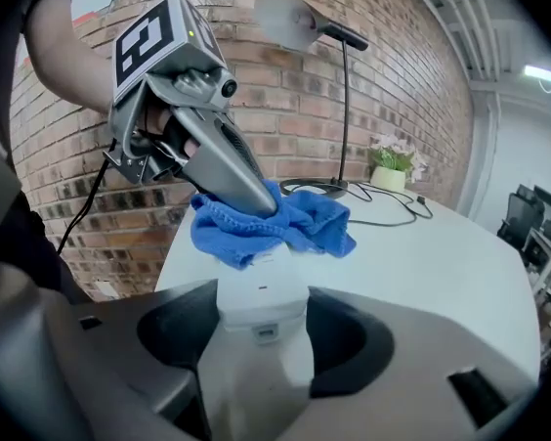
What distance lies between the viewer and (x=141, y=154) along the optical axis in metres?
0.082

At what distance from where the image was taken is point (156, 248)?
379 mm

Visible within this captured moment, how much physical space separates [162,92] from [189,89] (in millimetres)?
25

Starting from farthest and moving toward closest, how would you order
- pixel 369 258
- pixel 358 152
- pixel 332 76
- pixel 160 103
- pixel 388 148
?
pixel 358 152
pixel 388 148
pixel 332 76
pixel 369 258
pixel 160 103

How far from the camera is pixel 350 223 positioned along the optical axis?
22.7 centimetres

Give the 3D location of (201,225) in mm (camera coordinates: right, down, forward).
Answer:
(-58, 5, 108)

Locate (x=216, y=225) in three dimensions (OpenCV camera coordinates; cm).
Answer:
(-4.5, 0.4, 10.8)

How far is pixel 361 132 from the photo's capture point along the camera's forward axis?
1.401 ft

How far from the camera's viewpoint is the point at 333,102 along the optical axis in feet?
1.142

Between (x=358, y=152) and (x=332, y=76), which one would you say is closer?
(x=332, y=76)

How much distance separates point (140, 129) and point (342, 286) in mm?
208

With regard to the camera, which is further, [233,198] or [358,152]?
[358,152]

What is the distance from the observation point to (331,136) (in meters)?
0.401

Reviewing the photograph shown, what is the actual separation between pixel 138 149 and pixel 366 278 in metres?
0.230

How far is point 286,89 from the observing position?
0.297 metres

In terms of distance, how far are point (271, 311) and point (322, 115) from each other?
1.561ft

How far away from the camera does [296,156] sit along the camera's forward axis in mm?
399

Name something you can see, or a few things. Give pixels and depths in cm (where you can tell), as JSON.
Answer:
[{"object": "white power strip", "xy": [254, 296]}, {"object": "cloth", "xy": [271, 223], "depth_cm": 11.8}]
